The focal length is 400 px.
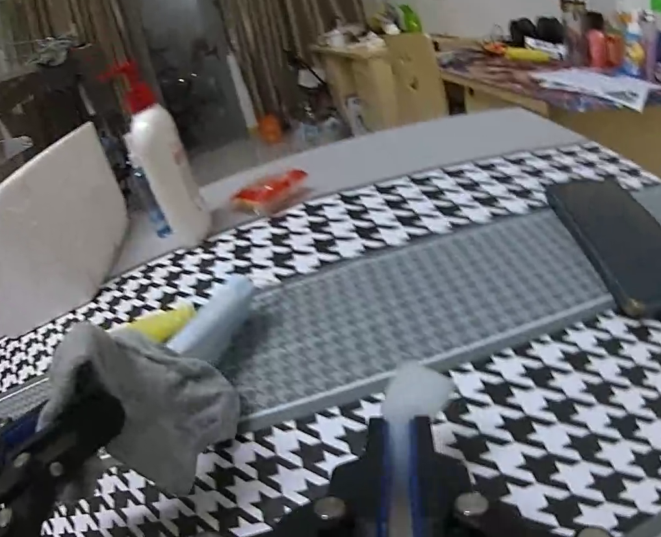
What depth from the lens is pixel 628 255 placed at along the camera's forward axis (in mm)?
207

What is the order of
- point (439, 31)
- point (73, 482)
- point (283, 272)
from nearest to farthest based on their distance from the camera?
point (73, 482), point (283, 272), point (439, 31)

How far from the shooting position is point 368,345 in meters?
0.22

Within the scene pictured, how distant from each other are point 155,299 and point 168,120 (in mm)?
164

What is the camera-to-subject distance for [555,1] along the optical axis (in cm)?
99.5

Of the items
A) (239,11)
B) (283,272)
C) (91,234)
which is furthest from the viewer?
(239,11)

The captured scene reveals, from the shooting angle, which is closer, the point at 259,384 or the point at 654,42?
the point at 259,384

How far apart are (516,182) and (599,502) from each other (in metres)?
0.29

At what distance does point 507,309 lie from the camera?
216 mm

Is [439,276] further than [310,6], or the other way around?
[310,6]

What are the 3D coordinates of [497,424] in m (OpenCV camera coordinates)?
(0.075, 0.071, 0.161)

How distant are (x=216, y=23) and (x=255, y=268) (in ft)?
12.38

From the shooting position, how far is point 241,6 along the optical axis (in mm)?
2929

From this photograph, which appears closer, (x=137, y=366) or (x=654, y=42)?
(x=137, y=366)

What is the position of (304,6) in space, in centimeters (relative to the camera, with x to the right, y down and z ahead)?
(-33.8, -238.1, 304.5)

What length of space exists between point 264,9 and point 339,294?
11.955ft

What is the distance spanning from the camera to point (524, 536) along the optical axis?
56 millimetres

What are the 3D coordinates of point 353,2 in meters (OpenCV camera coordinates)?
(0.088, -2.430, 3.045)

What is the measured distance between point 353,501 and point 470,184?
32.8cm

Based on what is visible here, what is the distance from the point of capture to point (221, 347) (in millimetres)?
233

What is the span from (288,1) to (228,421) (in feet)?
12.34

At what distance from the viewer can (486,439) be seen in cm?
15.7

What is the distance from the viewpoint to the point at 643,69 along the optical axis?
2.220ft
